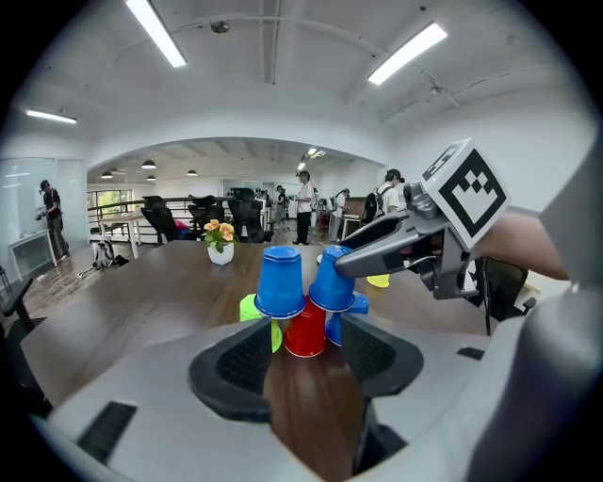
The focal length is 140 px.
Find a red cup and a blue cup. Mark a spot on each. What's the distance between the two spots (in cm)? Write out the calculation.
Red cup: at (304, 333), depth ≈ 18.1 cm
Blue cup: at (279, 298), depth ≈ 16.2 cm
Difference across the image ≈ 6.8 cm
Depth difference = 18.1 - 16.2 = 1.9 cm
Total distance = √(difference across the image² + depth difference²) = √(6.8² + 1.9²) = 7.1 cm
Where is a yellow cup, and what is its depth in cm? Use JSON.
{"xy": [382, 281], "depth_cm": 40.3}
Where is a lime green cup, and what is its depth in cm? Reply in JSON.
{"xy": [248, 312], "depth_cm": 16.9}
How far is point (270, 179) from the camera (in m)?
4.46
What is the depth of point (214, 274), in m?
0.38
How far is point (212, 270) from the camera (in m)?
0.40
